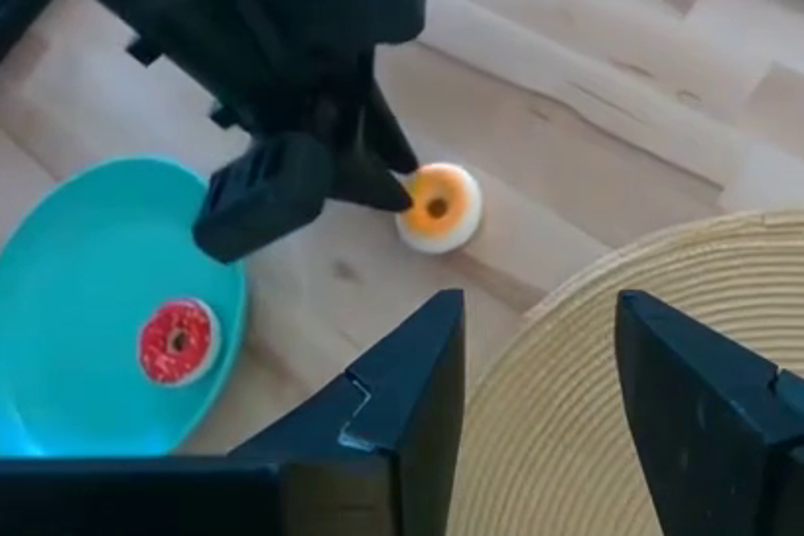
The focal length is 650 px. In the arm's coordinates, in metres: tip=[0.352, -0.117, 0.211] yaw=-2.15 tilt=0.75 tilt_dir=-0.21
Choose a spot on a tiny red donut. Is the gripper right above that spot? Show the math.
Tiny red donut: at (182, 328)
Spot straight below the gripper: (660, 394)
Gap right in the image ≈ -0.261 m
Gap up in the image ≈ 0.039 m
Image right, in the arm's axes = (cos(yaw), sin(yaw)) = (cos(-2.15), sin(-2.15)) = (-0.547, -0.837)
Image up, in the arm's axes = (-sin(yaw), cos(yaw)) = (0.837, -0.547)
Move = gap right × image right + gap up × image up = -0.261 × (-0.547, -0.837) + 0.039 × (0.837, -0.547) = (0.175, 0.197) m
Goal = tip + move = (0.352, -0.117) + (0.175, 0.197) = (0.527, 0.080) m
Length of the move = √(0.175² + 0.197²) = 0.264 m
Lined up (within 0.02 m)? 0.264 ≥ 0.02, so no
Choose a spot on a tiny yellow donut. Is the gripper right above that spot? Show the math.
Tiny yellow donut: at (440, 221)
Spot straight below the gripper: (660, 394)
Gap right in the image ≈ -0.109 m
Gap up in the image ≈ 0.092 m
Image right, in the arm's axes = (cos(yaw), sin(yaw)) = (cos(-2.15), sin(-2.15)) = (-0.547, -0.837)
Image up, in the arm's axes = (-sin(yaw), cos(yaw)) = (0.837, -0.547)
Move = gap right × image right + gap up × image up = -0.109 × (-0.547, -0.837) + 0.092 × (0.837, -0.547) = (0.137, 0.041) m
Goal = tip + move = (0.352, -0.117) + (0.137, 0.041) = (0.489, -0.076) m
Length of the move = √(0.137² + 0.041²) = 0.143 m
Lined up (within 0.02 m)? 0.143 ≥ 0.02, so no
